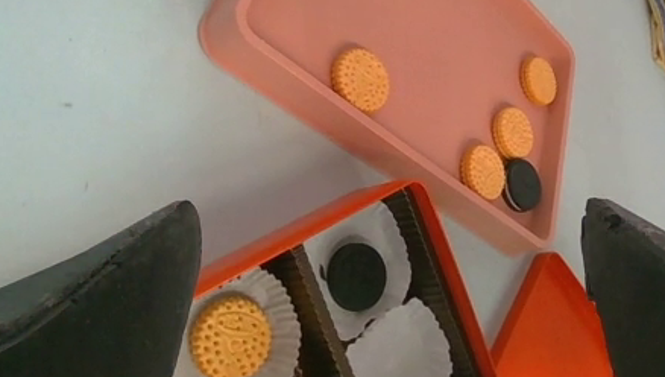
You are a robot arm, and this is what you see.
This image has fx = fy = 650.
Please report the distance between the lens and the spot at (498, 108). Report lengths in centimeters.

Approximately 58.3 cm.

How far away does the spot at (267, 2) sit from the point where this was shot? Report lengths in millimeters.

Approximately 446 mm.

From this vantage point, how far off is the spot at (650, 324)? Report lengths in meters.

Approximately 0.107 m.

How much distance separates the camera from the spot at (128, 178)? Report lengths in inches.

Approximately 15.2 in.

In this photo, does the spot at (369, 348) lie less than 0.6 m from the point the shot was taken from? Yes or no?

Yes.

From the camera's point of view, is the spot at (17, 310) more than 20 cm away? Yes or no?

No.

